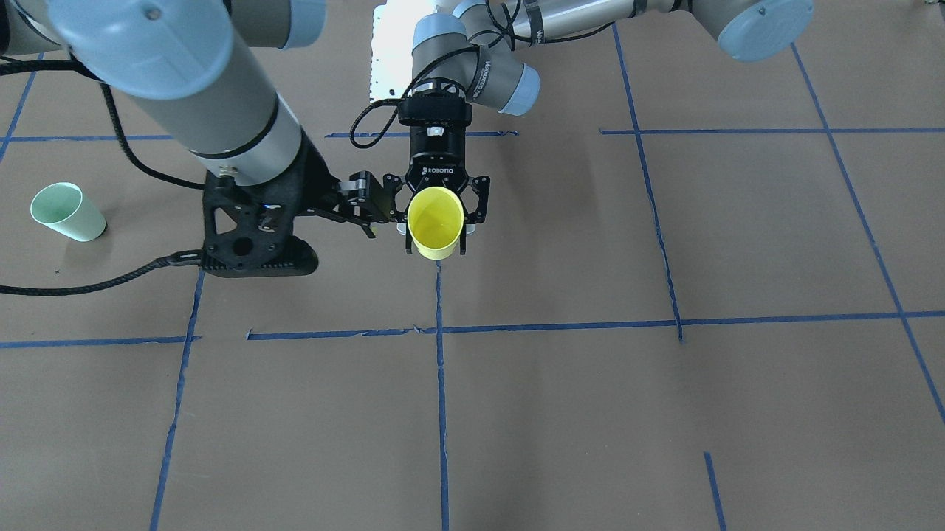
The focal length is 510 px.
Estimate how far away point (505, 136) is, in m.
1.00
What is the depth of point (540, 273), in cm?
88.5
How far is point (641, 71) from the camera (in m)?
1.08
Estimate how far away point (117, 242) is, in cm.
87.5
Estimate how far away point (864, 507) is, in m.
0.75
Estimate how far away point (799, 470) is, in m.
0.77
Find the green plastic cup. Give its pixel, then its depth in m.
(63, 206), 0.835 m
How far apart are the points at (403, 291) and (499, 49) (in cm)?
40.9
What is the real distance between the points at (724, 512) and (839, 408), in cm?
26.3
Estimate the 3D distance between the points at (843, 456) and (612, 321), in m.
0.39
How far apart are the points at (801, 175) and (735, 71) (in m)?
0.28
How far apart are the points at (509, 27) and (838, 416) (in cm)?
80.2
